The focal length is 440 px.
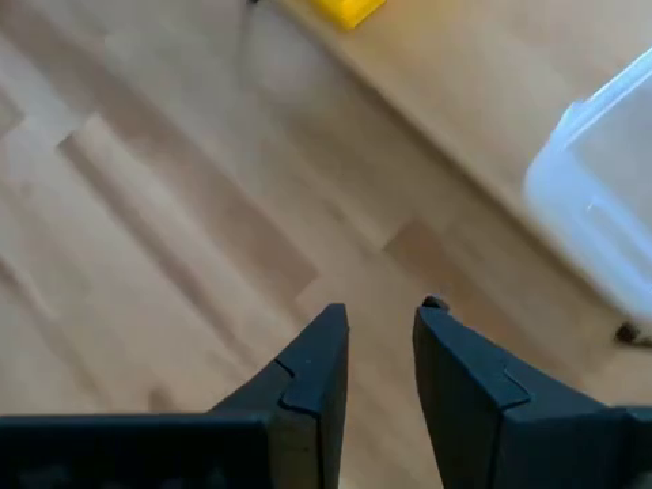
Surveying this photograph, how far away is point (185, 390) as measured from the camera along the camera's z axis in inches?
12.88

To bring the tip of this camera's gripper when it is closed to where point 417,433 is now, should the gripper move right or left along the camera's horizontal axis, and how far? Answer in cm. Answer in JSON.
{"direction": "right", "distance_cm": 5.1}

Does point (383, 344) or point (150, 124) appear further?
point (150, 124)

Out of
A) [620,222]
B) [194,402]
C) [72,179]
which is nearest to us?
[620,222]

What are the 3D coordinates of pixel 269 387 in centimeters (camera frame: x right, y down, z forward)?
(-0.8, 2.1, 6.4)

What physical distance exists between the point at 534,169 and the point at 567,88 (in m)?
0.06

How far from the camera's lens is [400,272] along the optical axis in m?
0.33

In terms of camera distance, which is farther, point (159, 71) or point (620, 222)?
point (159, 71)

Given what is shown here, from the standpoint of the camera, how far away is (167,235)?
1.147 ft

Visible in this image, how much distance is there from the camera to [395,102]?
0.31 m

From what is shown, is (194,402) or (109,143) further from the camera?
(109,143)

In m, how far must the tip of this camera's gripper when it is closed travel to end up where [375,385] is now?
0.23

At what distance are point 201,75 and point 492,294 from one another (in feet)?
0.96

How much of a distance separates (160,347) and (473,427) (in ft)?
1.01

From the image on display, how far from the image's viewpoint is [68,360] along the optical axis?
33.8cm

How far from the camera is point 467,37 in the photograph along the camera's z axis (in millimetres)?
310

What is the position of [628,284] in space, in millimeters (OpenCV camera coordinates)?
(222, 30, 315)

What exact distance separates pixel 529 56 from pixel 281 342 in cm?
27.1

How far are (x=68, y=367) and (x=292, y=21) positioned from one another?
330 mm

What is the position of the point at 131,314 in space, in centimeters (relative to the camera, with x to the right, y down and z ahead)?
(-14.9, 5.3, 34.1)

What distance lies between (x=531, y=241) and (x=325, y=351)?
11.57 inches

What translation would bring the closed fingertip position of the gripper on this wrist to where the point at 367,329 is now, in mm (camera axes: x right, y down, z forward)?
(17, 44, 216)

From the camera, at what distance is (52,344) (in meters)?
0.34

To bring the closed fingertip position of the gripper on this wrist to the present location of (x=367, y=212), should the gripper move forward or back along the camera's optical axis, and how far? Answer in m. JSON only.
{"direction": "forward", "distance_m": 0.232}

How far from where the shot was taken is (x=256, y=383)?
6.6cm

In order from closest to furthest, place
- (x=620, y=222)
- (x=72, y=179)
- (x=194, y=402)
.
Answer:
(x=620, y=222)
(x=194, y=402)
(x=72, y=179)

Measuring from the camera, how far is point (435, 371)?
0.280 ft
